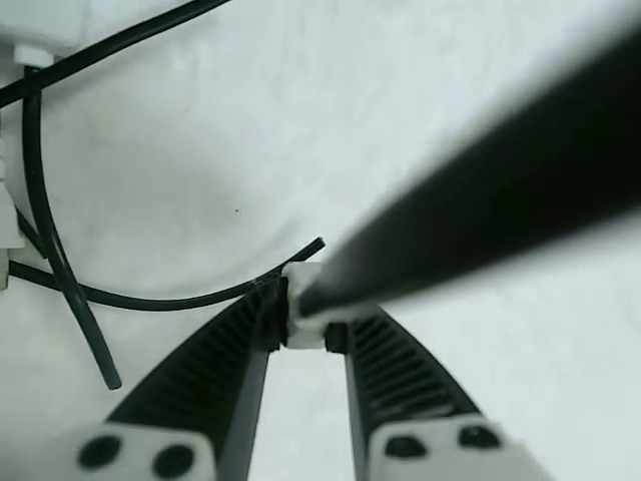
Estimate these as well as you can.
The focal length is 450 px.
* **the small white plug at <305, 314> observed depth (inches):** 4.8
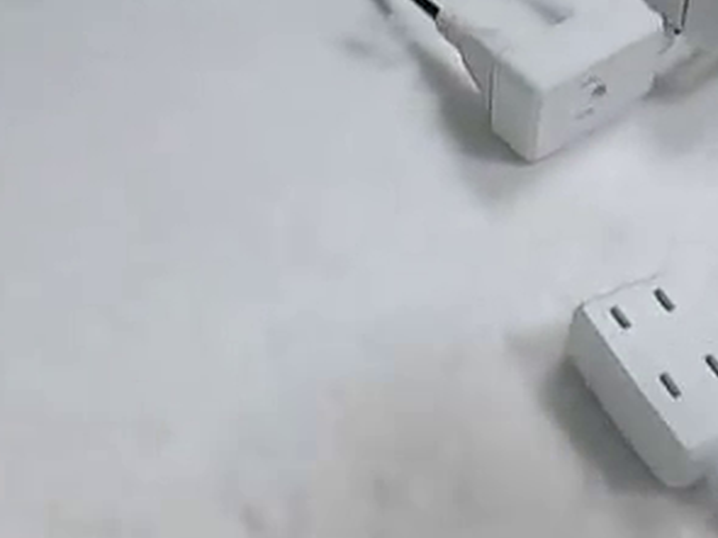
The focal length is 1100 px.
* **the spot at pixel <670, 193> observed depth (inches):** 11.2
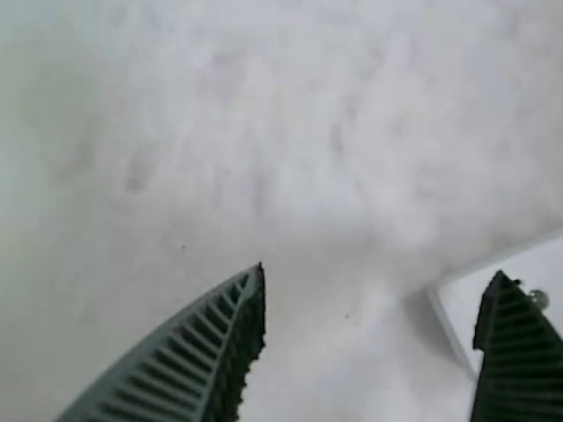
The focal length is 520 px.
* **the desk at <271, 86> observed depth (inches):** 6.1
